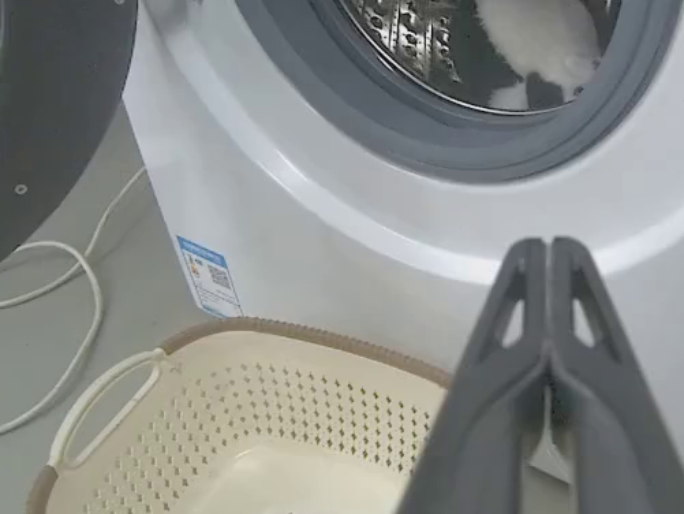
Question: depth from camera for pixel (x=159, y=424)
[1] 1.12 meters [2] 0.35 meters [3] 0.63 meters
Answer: [3]

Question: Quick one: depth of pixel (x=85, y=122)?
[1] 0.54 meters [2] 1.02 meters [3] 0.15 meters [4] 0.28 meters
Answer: [1]

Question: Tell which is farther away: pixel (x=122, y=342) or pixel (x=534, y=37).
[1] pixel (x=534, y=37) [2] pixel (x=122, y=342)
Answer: [2]

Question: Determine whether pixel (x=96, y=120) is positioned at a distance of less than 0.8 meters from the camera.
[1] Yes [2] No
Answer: [1]

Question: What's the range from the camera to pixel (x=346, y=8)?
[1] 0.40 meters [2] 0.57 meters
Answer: [2]

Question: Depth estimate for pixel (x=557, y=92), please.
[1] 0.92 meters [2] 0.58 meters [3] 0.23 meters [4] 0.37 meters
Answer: [2]

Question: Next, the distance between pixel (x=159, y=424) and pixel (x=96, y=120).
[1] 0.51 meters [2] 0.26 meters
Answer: [2]

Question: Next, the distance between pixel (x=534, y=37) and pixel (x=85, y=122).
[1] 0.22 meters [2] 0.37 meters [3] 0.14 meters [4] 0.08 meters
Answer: [2]

